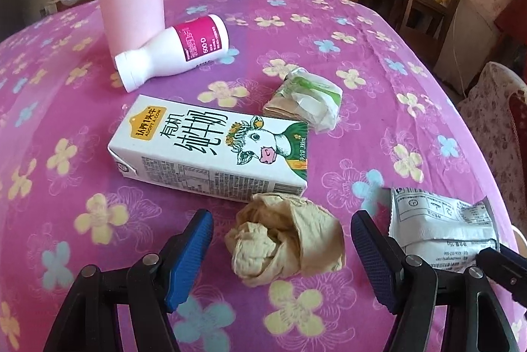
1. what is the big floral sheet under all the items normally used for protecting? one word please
table
2. I'd like to know the width of the white milk carton seen at 210,150. (Unit: cm)
5.1 cm.
3. What is the depth value of the green-white wrapper seen at 308,99 in cm?
15.9 cm.
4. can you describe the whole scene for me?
a purple tablecloth with yellow and blue flowers covers a table holding a carton with a cartoon cow, a white bottle with a magenta label, a crumpled beige wad and a couple of wrappers. two dark gripper fingers with blue inner pads reach in from the bottom, on either side of the beige wad. some furniture is partly visible in the background.
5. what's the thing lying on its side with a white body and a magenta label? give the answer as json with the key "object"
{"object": "bottle"}
